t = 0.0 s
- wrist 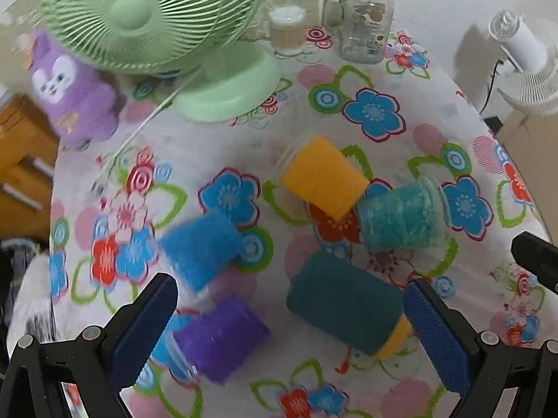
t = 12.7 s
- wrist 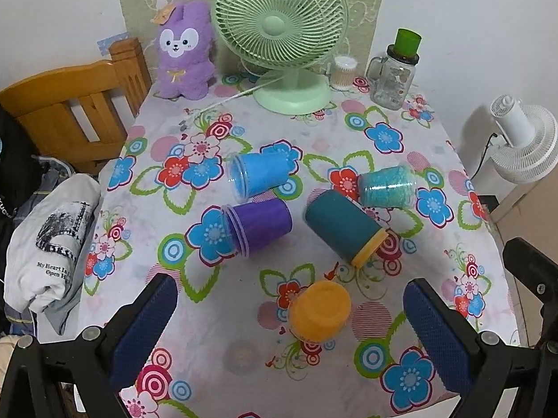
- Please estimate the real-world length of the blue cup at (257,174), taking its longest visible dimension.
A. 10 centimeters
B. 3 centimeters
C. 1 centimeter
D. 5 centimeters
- A. 10 centimeters
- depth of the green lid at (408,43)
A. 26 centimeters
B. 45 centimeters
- B. 45 centimeters
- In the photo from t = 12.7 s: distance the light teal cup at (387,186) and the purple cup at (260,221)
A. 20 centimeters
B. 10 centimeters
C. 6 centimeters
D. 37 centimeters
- A. 20 centimeters
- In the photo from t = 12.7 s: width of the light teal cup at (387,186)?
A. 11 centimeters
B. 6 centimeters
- B. 6 centimeters
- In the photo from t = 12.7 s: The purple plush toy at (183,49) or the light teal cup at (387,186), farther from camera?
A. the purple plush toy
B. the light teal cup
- A. the purple plush toy
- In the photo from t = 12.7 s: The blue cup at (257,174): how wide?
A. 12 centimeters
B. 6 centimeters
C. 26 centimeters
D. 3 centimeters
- B. 6 centimeters
